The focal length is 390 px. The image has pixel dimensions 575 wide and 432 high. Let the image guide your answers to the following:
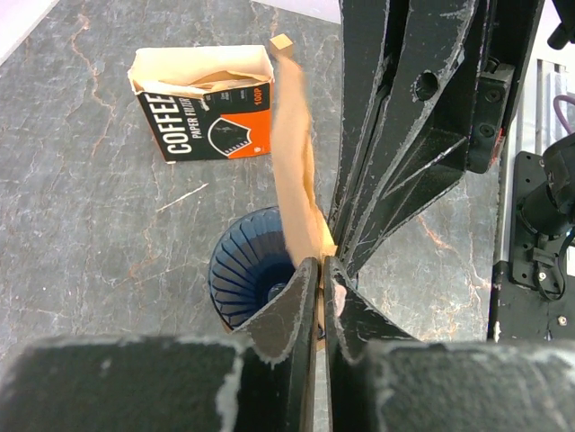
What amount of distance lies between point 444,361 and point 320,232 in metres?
0.12

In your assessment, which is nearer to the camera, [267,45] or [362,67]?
[362,67]

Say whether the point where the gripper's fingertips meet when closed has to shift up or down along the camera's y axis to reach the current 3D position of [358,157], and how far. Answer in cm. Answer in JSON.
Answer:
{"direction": "up", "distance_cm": 4.1}

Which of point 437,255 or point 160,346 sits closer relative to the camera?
point 160,346

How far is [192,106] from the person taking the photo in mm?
413

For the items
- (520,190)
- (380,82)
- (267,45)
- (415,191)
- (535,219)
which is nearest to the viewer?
(380,82)

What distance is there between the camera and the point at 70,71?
0.57 metres

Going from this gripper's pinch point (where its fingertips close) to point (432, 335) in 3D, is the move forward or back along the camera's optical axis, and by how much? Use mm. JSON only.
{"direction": "forward", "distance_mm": 272}

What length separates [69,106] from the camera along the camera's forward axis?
0.54 meters

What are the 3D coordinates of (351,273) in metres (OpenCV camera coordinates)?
(0.026, 0.023, 0.156)

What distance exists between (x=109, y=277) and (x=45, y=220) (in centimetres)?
10.7

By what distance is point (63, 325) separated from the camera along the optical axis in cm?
42.1

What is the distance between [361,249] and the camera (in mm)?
154

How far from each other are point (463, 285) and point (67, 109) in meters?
0.55

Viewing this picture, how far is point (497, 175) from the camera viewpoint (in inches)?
20.15

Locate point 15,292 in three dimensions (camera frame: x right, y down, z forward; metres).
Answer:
(-0.284, 0.081, 0.436)

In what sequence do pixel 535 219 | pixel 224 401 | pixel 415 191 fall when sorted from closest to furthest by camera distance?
pixel 224 401 < pixel 415 191 < pixel 535 219

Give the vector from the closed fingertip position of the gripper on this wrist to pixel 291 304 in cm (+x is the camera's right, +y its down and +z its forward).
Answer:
(-1.2, 0.3, -5.2)

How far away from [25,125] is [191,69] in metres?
0.26

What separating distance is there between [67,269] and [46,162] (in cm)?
14.7

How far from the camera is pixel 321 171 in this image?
1.665 feet

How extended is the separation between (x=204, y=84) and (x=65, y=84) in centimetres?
25.7

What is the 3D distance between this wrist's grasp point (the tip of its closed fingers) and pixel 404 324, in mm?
318

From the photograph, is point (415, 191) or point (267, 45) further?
point (267, 45)

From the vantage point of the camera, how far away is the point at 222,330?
416 mm

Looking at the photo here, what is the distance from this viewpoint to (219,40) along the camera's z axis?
603 millimetres

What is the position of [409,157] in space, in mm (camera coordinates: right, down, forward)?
(49, -23, 152)
